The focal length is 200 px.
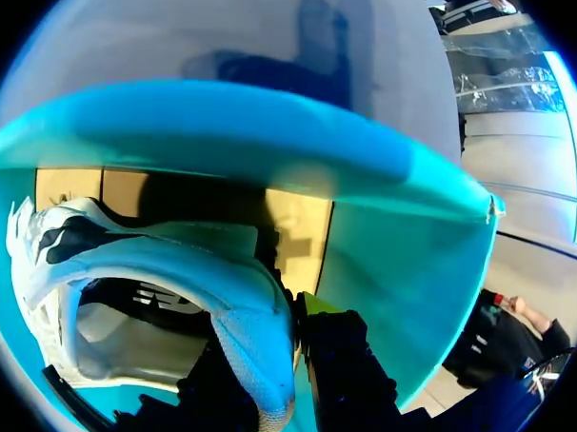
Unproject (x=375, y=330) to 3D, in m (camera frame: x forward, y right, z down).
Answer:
(0.097, 0.051, 0.068)

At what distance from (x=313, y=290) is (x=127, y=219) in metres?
0.184

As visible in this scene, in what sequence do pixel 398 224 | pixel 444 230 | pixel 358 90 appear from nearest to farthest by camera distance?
pixel 444 230, pixel 398 224, pixel 358 90

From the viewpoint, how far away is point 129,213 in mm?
132

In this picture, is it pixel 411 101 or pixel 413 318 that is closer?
pixel 413 318

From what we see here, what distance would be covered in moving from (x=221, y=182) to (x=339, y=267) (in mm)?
114

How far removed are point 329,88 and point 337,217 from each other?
12.4cm

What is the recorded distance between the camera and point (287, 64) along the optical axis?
0.489 ft

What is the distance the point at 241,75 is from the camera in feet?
0.466

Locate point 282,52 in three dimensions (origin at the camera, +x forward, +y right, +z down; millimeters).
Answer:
(146, -6, -156)

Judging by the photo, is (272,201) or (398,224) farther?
(272,201)

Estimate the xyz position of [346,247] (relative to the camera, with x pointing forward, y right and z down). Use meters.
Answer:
(0.145, 0.043, 0.024)

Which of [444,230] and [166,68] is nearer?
[444,230]

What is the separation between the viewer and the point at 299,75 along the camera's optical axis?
0.154 m

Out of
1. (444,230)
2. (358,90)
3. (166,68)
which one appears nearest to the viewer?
(444,230)

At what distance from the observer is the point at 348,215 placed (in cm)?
14.8

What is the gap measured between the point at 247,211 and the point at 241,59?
0.141 meters

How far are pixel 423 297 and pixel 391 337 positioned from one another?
0.031 metres

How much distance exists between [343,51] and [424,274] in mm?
222

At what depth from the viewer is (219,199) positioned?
15.2 centimetres

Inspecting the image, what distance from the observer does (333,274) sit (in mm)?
158

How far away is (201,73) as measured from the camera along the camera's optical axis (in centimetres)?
13.3

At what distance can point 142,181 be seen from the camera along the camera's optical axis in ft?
0.434
